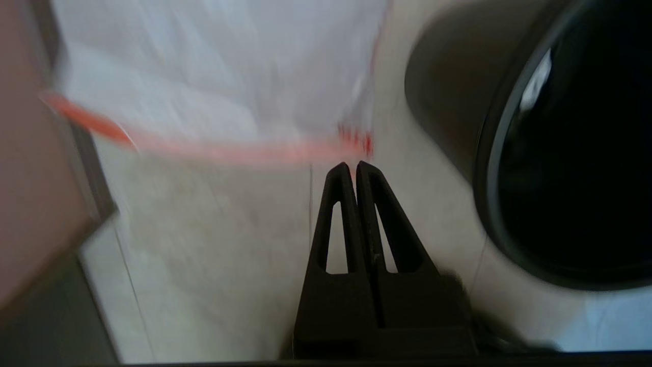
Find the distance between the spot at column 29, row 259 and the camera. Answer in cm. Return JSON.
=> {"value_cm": 38.4}
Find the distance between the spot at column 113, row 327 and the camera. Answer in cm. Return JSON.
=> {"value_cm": 59.9}
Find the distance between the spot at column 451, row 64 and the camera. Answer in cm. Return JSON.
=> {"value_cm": 31.2}
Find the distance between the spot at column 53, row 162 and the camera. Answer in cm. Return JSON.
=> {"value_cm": 42.7}
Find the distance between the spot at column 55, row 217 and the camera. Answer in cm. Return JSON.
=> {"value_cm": 42.6}
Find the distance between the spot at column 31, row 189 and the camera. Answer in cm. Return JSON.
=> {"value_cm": 39.7}
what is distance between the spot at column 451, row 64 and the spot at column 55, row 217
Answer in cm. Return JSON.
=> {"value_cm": 50.2}
